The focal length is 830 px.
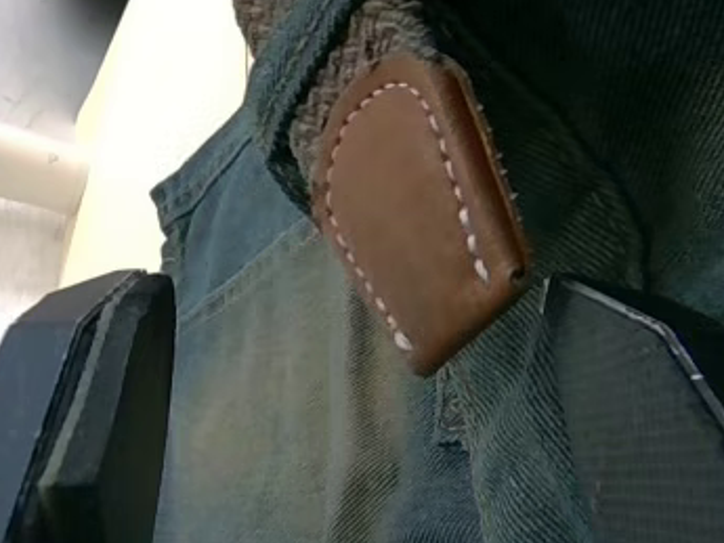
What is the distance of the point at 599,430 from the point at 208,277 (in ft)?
0.92

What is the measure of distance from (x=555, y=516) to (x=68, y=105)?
792 millimetres

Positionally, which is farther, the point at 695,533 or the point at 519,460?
the point at 519,460

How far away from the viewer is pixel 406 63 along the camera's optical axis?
10.4cm

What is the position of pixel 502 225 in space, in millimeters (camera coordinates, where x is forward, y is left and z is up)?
(87, -14, 5)

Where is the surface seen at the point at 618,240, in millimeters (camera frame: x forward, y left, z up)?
(108, -32, 4)

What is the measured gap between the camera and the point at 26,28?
2.705 ft

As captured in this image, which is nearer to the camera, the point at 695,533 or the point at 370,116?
the point at 695,533

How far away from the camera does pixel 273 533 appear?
9.33 inches

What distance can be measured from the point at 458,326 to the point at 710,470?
3.6 centimetres

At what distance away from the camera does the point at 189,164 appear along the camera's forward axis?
389 millimetres

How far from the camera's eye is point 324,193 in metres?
0.12

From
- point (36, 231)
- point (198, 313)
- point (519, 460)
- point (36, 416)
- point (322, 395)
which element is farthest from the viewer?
point (36, 231)

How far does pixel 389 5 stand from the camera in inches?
4.44

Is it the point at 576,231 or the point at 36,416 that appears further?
the point at 576,231

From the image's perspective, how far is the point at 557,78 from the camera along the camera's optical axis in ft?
0.39

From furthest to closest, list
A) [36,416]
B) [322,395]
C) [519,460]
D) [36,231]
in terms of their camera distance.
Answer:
[36,231]
[322,395]
[519,460]
[36,416]

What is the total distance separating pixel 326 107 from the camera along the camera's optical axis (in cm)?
12.5

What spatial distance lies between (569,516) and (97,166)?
2.032 ft

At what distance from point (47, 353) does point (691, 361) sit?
0.180ft

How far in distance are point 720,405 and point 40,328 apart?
5.8 cm

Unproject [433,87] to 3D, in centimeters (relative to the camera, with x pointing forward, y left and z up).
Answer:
(9.6, -0.8, 2.1)

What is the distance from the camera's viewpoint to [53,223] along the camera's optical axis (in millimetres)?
725
